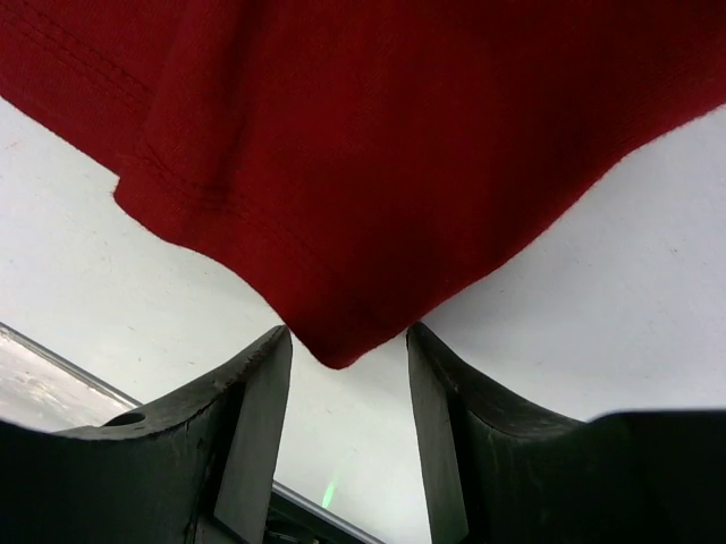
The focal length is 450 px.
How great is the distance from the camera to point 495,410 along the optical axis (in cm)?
7.8

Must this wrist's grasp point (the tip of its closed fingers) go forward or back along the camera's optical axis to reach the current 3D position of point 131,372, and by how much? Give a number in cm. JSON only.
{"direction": "forward", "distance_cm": 8.2}

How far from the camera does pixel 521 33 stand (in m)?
0.080

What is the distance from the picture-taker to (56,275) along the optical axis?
0.604 feet

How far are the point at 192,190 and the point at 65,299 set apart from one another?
0.119 meters

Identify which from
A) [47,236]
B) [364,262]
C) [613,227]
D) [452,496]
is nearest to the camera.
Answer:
[452,496]

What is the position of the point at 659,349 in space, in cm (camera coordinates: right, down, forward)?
(8.4, 2.1, 12.7)

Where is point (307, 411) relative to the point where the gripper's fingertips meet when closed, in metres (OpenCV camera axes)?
(-0.022, 0.045, 0.060)

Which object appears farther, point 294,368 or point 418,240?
point 294,368

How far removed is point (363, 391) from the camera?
18.4 cm

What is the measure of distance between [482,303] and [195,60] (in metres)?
0.097

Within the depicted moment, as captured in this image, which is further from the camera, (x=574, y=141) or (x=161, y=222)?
(x=161, y=222)

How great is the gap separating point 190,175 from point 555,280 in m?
0.101

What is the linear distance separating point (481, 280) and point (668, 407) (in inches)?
3.11

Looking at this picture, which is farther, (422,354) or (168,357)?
(168,357)

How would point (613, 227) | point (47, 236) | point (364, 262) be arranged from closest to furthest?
1. point (613, 227)
2. point (364, 262)
3. point (47, 236)

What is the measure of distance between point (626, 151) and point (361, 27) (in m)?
0.058

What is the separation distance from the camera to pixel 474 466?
0.207 feet

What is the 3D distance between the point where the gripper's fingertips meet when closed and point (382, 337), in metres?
0.016

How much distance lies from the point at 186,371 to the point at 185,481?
0.533 feet

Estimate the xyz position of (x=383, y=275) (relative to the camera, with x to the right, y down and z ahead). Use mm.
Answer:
(5, 0, 126)

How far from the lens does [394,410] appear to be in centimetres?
18.8

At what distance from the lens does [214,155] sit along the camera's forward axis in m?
0.113

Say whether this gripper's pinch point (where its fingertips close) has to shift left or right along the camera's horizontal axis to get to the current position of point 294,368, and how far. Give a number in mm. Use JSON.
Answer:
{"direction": "left", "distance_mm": 24}

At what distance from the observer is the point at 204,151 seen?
11.2 centimetres

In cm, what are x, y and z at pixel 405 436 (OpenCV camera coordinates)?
(1.8, 7.3, 20.1)

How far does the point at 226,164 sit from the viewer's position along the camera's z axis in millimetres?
116
